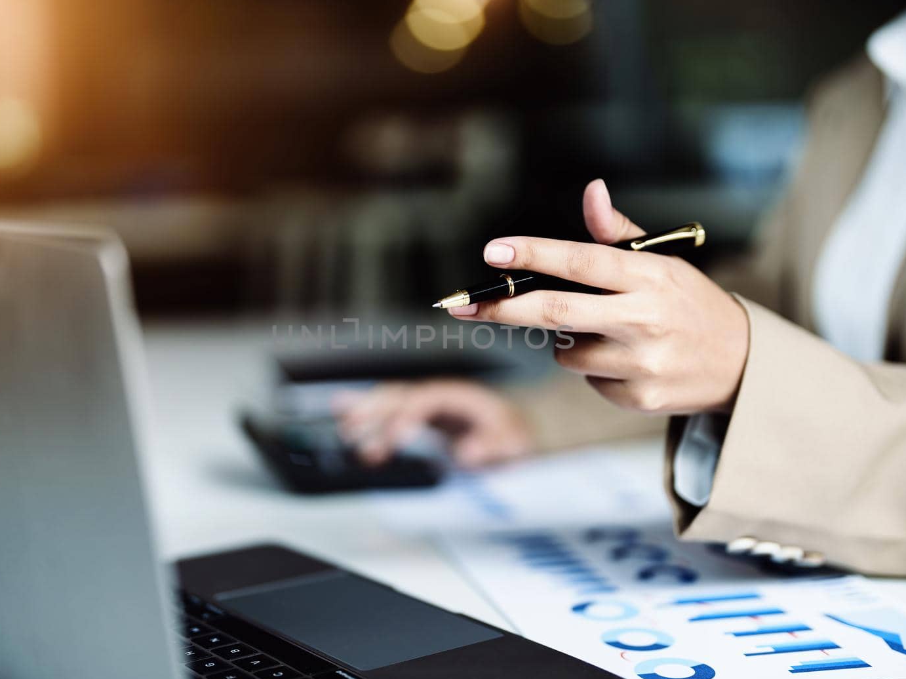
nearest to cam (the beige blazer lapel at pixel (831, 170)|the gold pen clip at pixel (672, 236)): gold pen clip
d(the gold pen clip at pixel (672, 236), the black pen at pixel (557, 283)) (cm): 7
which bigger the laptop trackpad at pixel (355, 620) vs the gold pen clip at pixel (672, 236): laptop trackpad
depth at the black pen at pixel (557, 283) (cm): 66
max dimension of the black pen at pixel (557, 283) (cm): 13
